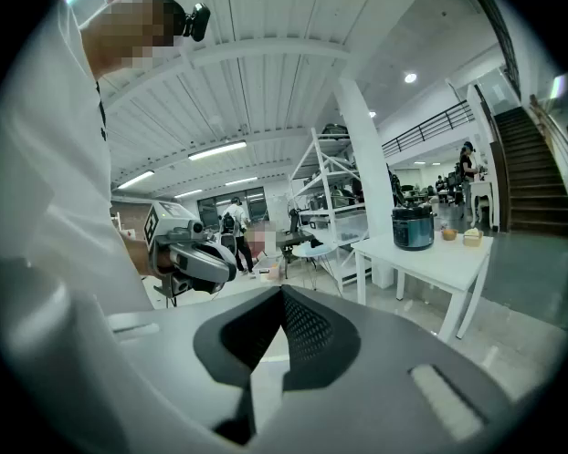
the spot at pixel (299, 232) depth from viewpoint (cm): 269
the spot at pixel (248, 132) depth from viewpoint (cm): 253
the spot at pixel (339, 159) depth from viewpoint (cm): 159
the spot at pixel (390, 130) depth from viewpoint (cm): 514
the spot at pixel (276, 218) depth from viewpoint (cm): 590
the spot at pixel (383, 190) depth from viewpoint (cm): 129
